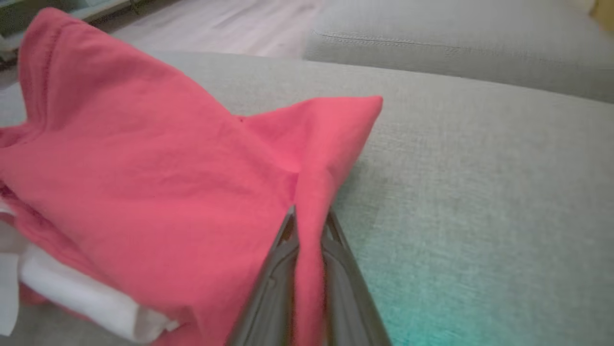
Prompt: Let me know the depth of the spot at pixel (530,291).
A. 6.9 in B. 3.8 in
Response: B.

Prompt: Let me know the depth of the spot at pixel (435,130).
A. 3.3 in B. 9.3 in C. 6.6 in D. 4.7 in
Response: C.

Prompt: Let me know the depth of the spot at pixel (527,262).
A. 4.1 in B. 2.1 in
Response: A.

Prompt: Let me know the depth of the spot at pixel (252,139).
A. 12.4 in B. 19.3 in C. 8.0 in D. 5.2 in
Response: D.

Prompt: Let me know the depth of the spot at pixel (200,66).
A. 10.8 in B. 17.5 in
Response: A.

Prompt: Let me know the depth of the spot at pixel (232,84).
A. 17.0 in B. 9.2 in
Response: B.

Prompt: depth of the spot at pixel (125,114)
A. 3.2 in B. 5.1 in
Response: B.

